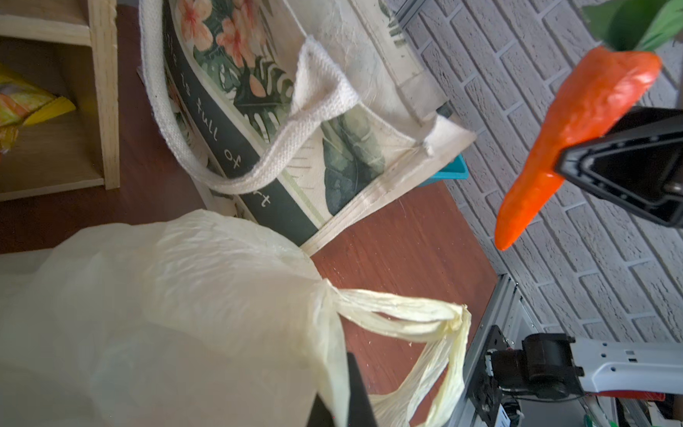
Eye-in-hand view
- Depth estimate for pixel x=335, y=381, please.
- 7.5cm
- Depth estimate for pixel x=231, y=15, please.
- 18.0cm
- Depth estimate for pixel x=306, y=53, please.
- 13.5cm
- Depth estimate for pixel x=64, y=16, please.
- 13.7cm
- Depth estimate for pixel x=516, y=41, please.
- 60.2cm
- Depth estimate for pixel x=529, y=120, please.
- 62.6cm
